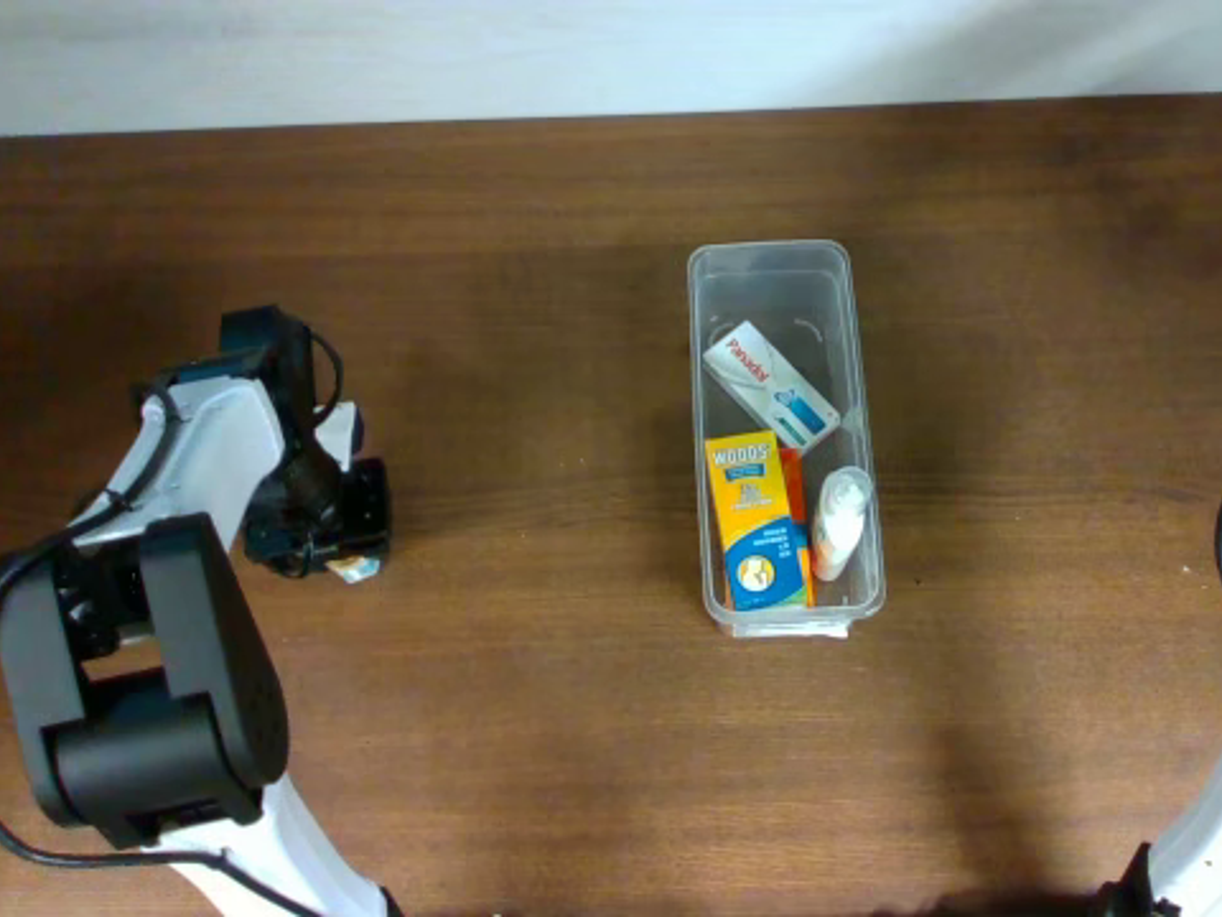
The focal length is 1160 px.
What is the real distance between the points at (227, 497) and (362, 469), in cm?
27.3
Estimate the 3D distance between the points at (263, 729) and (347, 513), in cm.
33.8
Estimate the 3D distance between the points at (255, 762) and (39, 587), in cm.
11.6
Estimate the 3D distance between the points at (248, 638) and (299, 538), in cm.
32.0
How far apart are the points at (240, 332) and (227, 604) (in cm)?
32.3
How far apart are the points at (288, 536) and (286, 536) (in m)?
0.008
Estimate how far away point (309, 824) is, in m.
0.617
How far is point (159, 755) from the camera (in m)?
0.492
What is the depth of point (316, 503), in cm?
79.4
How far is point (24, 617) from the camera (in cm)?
48.7
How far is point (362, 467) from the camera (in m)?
0.864
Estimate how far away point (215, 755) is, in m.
0.494
